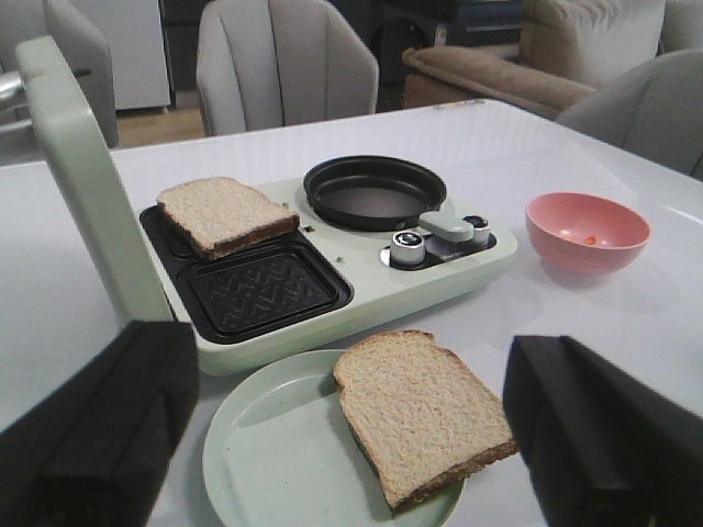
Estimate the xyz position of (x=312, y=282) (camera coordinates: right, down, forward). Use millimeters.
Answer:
(-36, 39, 484)

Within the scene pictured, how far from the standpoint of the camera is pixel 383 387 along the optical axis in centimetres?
42.1

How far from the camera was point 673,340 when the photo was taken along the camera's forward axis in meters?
0.526

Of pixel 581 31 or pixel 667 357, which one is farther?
pixel 581 31

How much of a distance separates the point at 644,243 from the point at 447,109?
2.123 feet

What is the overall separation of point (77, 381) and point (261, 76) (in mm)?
1414

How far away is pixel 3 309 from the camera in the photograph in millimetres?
520

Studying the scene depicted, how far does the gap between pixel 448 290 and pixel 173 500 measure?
291 mm

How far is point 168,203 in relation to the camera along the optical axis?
55.8cm

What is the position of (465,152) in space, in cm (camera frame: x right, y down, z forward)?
(19.4, -15.0, 93.0)

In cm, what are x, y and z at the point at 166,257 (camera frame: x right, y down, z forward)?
(-17.3, 1.7, 50.2)

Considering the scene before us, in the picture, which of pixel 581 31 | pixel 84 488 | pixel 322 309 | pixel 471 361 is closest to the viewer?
pixel 84 488

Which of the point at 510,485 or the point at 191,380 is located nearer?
the point at 191,380

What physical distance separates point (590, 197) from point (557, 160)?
0.273 metres

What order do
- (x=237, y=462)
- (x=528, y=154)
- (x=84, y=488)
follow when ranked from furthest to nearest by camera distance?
(x=528, y=154)
(x=237, y=462)
(x=84, y=488)

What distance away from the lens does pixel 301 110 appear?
1.479m

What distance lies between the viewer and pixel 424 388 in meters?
0.418

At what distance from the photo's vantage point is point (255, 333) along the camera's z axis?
41.7cm

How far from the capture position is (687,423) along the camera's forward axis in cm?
7.3

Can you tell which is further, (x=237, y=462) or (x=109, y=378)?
(x=237, y=462)

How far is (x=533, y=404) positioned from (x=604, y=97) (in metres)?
1.111

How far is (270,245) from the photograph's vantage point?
1.730 ft

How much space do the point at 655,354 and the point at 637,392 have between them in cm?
49.8
